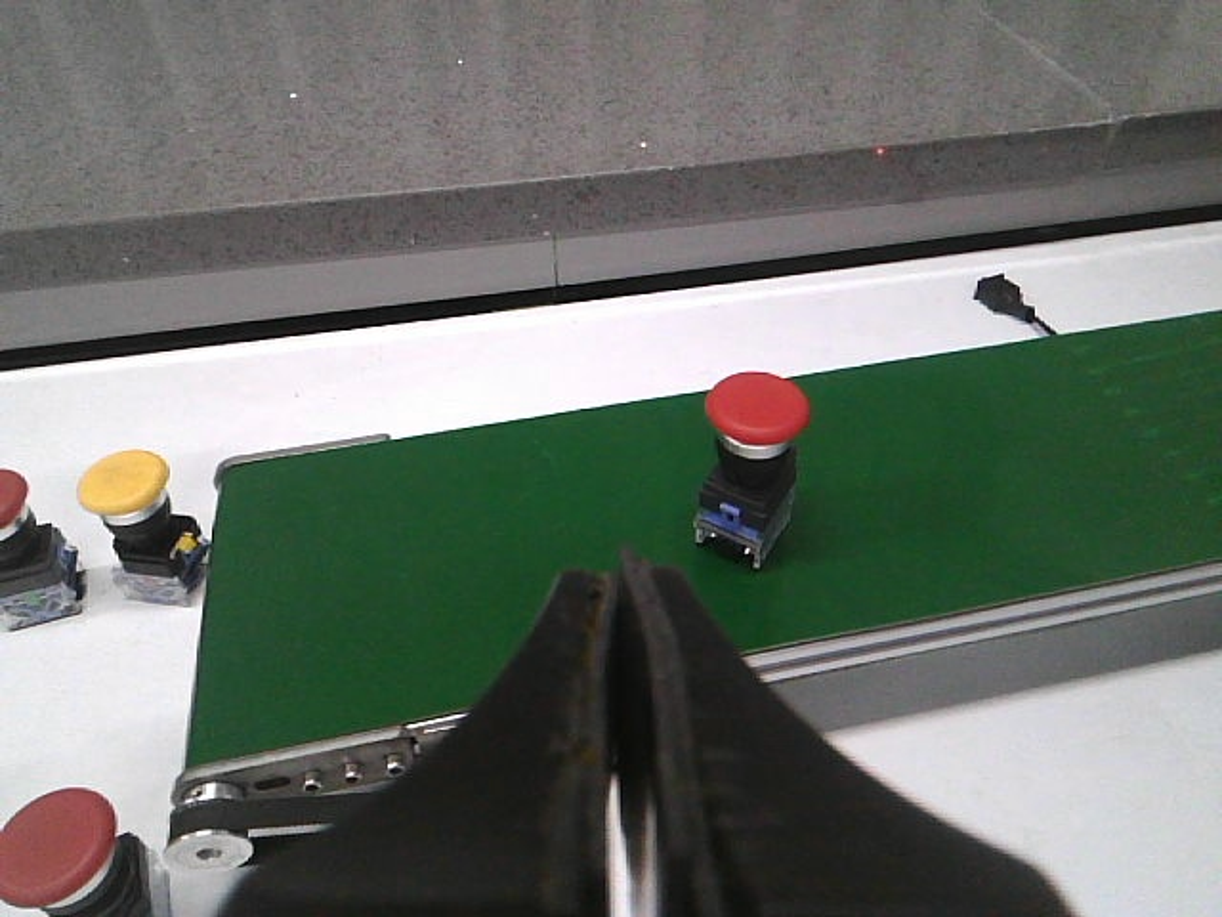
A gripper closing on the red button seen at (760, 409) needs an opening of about 1.5 in.
